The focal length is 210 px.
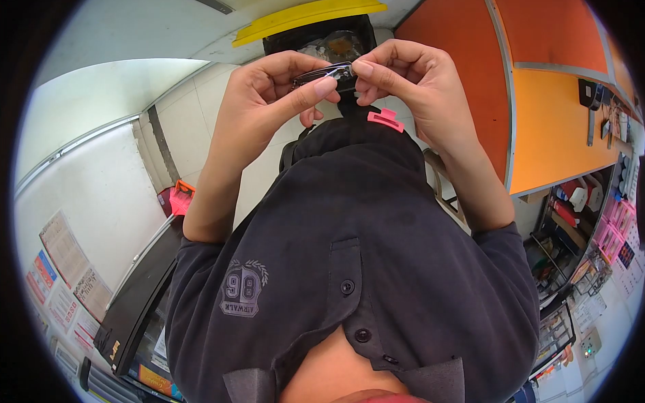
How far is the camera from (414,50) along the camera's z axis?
0.12 metres

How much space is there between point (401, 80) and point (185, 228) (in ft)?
1.03

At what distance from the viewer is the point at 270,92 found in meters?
0.15

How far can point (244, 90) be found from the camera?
0.414 feet

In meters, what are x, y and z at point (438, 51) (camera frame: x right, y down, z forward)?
(0.086, -0.116, 0.110)

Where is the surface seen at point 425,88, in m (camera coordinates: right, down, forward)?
(0.074, -0.083, 0.123)

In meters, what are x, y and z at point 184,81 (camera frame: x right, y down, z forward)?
(-0.966, -0.818, 1.027)

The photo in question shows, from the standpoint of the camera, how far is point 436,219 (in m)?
0.18

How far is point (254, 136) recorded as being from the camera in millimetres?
136

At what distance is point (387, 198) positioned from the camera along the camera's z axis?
202 millimetres

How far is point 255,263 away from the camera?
0.591ft

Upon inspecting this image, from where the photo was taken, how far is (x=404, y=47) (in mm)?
117

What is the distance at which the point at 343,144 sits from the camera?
1.063 ft
